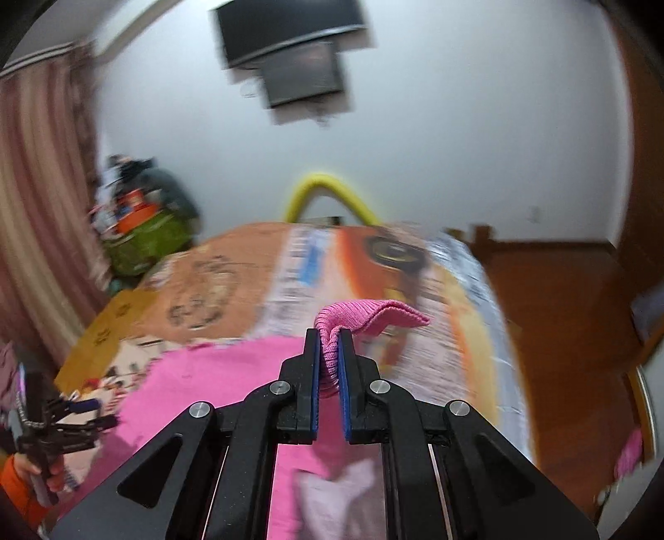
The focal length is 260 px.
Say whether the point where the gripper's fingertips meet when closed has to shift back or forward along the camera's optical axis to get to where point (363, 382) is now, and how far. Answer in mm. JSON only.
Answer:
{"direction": "back", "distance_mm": 46}

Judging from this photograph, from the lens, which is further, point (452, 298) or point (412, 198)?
point (412, 198)

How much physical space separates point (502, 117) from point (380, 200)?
83.9 centimetres

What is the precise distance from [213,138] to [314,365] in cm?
158.0

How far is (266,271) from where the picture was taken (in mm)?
614

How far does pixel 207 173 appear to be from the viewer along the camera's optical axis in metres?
1.41

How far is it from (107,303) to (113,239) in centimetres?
44.6

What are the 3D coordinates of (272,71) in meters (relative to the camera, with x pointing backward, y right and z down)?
(-0.924, -0.248, -0.982)

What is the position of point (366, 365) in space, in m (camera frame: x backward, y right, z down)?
(-0.092, 0.016, 0.034)

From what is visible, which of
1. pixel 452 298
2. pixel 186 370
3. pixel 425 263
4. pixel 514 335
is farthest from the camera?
pixel 514 335

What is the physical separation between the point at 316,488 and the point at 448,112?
139.0 centimetres

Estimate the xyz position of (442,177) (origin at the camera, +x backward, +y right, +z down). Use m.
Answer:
(-1.156, 0.613, -0.507)

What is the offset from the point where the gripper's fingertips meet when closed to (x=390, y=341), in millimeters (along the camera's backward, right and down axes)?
(-241, 100, 62)

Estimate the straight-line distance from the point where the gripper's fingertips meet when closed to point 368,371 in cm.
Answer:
4.4

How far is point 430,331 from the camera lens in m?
0.37

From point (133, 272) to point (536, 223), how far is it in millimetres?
2650

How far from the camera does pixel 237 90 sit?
1064 mm

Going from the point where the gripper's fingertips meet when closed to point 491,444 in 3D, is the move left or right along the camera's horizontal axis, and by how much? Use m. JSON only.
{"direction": "right", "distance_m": 0.046}

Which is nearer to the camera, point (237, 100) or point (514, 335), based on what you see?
point (514, 335)

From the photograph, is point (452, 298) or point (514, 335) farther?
point (514, 335)

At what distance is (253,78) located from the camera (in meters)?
1.01

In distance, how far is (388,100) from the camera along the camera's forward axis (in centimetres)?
98.3

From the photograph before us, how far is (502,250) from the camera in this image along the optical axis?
1.30 metres

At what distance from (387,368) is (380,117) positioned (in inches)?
45.92

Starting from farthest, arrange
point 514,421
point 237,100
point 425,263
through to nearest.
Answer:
point 237,100
point 425,263
point 514,421

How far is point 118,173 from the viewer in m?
1.19

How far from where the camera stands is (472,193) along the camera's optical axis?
1.16m
